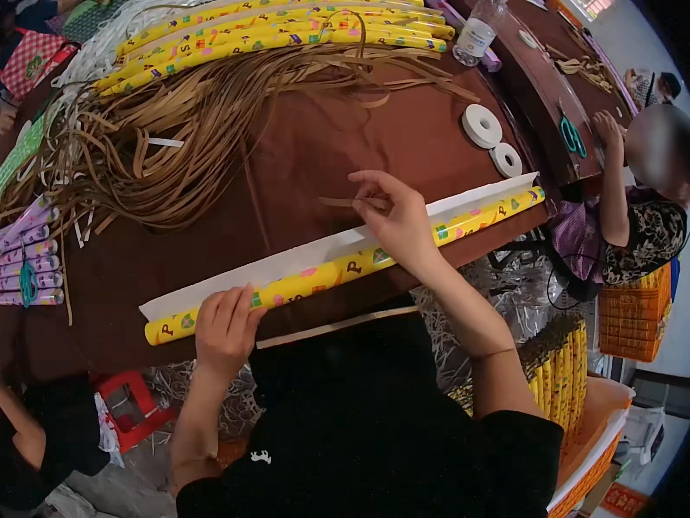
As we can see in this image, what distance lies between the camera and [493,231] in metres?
0.382

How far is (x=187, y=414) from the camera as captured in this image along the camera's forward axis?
0.267 metres

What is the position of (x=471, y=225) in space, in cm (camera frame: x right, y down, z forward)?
(18.9, -5.0, 36.0)

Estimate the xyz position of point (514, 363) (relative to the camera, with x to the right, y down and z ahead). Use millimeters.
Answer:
(216, 129, 264)

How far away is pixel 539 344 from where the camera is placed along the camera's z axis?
72.0 centimetres

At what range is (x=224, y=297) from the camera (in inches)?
11.22

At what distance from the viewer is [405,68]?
38.4 cm

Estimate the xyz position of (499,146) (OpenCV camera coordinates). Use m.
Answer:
(0.293, -0.205, 0.399)

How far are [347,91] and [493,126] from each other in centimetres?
27.6

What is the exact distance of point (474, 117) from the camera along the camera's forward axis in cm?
38.9

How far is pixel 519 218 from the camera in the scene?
15.52 inches

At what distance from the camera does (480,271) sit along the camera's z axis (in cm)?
116.7

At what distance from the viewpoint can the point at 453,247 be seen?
0.366 m
